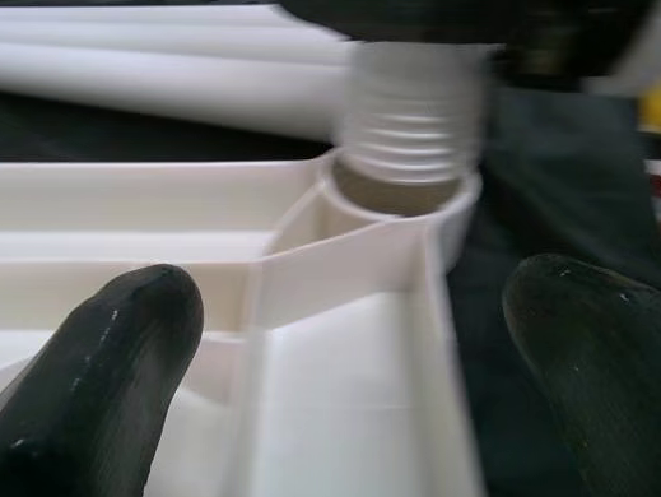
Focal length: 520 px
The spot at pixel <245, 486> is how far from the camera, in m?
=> Approximately 0.138m
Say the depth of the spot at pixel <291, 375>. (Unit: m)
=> Approximately 0.166m
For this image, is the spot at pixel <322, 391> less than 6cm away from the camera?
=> No
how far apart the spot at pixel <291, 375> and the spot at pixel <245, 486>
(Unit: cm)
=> Approximately 3.8cm
